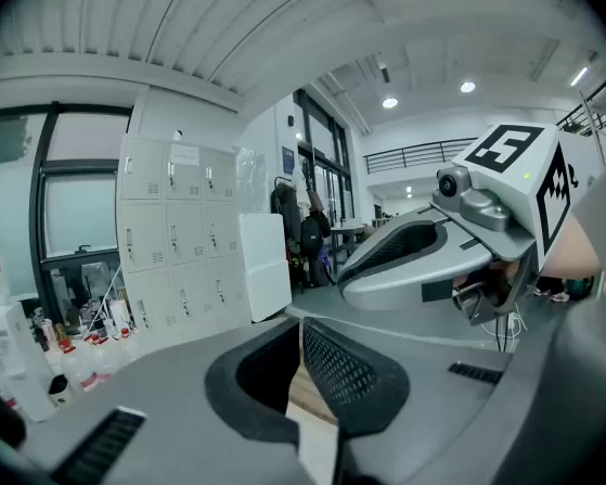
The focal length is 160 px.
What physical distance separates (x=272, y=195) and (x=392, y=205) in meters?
6.701

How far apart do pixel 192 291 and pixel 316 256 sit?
161.9 cm

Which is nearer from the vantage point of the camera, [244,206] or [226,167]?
[226,167]

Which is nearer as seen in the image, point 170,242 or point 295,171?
point 170,242

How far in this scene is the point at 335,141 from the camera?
4.532 m

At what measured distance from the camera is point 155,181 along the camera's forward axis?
86.2 centimetres

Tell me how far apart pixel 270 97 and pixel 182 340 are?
256.4 centimetres

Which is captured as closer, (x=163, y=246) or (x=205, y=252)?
(x=163, y=246)

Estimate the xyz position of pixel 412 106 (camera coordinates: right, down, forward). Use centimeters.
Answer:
(368.3, -450.5, 390.1)

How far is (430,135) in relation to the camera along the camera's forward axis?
4170 mm

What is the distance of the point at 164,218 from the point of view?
3.080ft

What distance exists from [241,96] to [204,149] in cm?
124.4

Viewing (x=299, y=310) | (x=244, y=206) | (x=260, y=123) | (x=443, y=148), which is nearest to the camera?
(x=244, y=206)

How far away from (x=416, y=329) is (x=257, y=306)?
1514mm

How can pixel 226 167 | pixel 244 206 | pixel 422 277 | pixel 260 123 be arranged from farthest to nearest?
pixel 260 123, pixel 244 206, pixel 226 167, pixel 422 277

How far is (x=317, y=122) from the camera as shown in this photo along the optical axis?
3793 mm

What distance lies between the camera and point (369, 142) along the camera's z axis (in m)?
5.522

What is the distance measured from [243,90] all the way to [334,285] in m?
2.935

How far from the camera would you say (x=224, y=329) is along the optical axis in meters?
1.342

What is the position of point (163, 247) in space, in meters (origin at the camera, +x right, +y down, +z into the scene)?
(-0.980, 0.044, 0.943)

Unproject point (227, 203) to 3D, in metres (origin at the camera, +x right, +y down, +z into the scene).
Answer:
(-0.665, -0.341, 1.336)

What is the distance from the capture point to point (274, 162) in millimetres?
2332

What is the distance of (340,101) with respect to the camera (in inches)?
152.98
